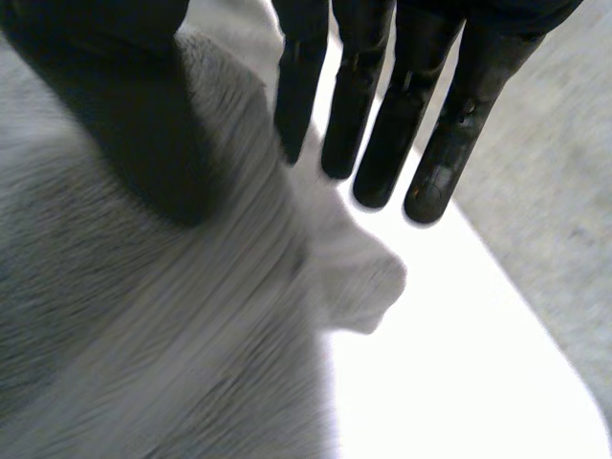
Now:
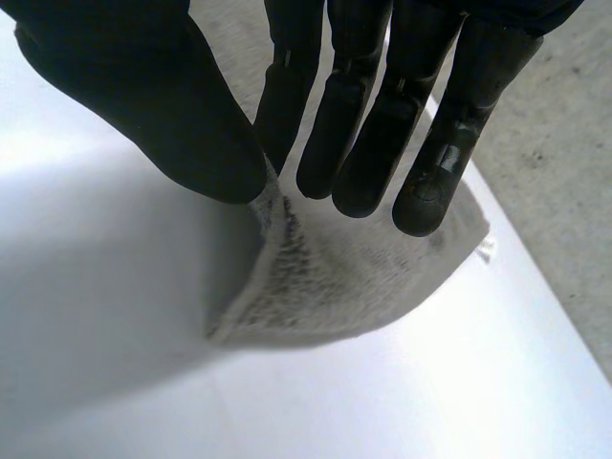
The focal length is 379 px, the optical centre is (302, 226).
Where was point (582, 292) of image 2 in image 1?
[516, 250]
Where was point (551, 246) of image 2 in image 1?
[485, 210]
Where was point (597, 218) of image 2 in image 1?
[523, 179]
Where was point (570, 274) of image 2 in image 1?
[504, 235]
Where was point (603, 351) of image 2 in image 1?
[537, 301]
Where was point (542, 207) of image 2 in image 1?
[473, 174]
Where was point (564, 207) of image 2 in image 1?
[493, 172]
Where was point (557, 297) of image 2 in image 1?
[494, 258]
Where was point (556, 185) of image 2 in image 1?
[484, 150]
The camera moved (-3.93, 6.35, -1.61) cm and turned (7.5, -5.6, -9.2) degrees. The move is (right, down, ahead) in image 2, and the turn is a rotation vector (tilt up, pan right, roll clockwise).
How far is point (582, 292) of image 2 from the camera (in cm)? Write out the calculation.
Match in image 1: (516, 250)
Lens distortion: small
With the camera's turn undone = (516, 250) rotated by (-7.5, 5.6, 9.2) degrees = (562, 344)
Shift in y = 344 - 292 = 52 px
Pixels from centre = 344 - 226 = 118 px
Depth = (focal length · move down - pixels from centre · move ahead) / shift = (379 · 6.35 - 118 · (-1.61)) / 52 = (2406.65 - (-189.98)) / 52 = 2596.63 / 52 = 49.9 cm
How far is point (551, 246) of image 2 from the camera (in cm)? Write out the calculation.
Match in image 1: (485, 210)
Lens distortion: small
With the camera's turn undone = (485, 210) rotated by (-7.5, 5.6, 9.2) degrees = (531, 295)
Shift in y = 295 - 246 = 49 px
Pixels from centre = 295 - 226 = 69 px
Depth = (focal length · move down - pixels from centre · move ahead) / shift = (379 · 6.35 - 69 · (-1.61)) / 49 = (2406.65 - (-111.09)) / 49 = 2517.74 / 49 = 51.4 cm
